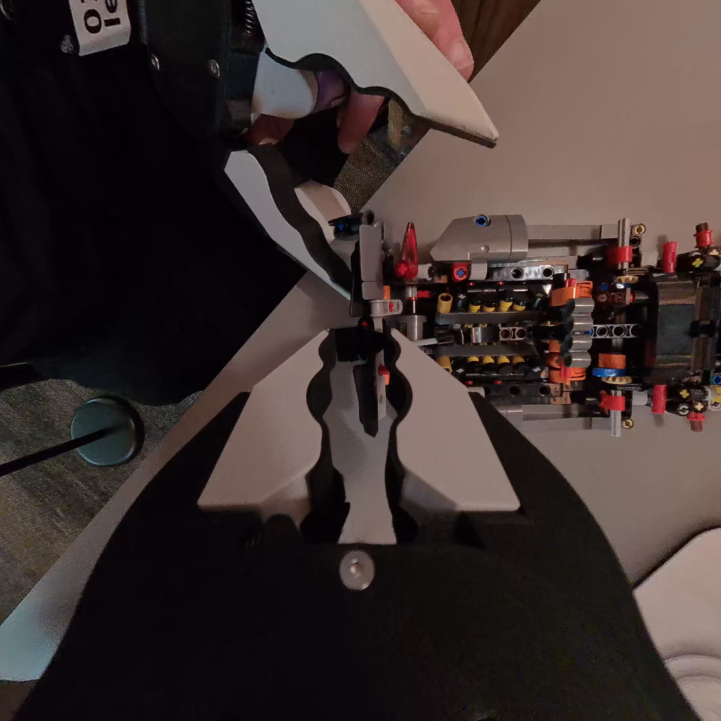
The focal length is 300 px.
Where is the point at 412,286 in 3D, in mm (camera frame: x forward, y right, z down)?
(162, 28, -40)

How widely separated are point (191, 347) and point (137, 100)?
8.37 inches

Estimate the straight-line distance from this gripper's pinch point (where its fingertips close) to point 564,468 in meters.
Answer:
0.166

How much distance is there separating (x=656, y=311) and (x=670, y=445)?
10.5 centimetres

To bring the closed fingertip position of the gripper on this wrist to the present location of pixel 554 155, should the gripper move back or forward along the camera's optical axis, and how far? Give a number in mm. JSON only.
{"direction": "forward", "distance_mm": 29}

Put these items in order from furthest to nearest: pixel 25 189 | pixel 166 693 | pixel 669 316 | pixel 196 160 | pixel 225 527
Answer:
pixel 196 160 > pixel 25 189 > pixel 669 316 > pixel 225 527 > pixel 166 693

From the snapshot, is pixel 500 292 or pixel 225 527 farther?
pixel 500 292

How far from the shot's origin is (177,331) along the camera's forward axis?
0.320 m

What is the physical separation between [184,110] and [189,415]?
0.580ft

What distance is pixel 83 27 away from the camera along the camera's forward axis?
0.116 metres

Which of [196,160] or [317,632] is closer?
[317,632]

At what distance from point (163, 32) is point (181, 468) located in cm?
18.2

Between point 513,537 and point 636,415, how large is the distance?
7.84 inches

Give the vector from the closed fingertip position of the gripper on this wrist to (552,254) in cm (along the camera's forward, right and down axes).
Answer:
(3.4, 11.8, -5.1)

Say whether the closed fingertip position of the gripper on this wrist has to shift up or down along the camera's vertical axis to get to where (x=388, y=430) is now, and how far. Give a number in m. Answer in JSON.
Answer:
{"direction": "down", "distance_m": 0.062}

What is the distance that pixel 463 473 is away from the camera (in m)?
0.070

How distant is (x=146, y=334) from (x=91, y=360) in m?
0.069

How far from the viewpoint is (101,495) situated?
3.471ft

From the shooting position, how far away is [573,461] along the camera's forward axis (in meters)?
0.198

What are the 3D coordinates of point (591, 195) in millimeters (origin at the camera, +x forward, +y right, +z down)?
(182, 139, -100)

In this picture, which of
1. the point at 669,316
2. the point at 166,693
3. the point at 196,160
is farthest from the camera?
the point at 196,160

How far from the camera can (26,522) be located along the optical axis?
3.552ft

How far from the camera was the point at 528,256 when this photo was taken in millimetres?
185

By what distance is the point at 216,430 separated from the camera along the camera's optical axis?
79 millimetres

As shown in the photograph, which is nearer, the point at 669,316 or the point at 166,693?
the point at 166,693

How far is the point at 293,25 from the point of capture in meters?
0.106

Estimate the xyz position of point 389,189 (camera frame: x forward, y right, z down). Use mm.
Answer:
(189, 18, -107)
